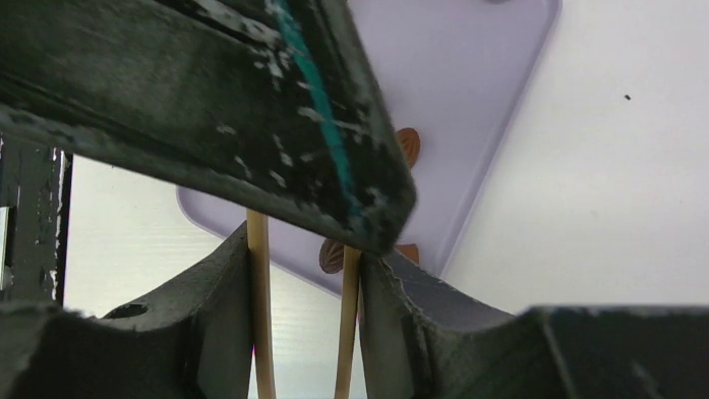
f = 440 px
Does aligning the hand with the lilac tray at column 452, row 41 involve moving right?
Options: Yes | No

Yes

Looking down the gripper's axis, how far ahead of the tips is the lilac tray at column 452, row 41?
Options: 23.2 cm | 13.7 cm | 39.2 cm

23.2 cm

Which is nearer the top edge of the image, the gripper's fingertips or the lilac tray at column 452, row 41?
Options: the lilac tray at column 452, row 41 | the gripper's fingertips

the lilac tray at column 452, row 41

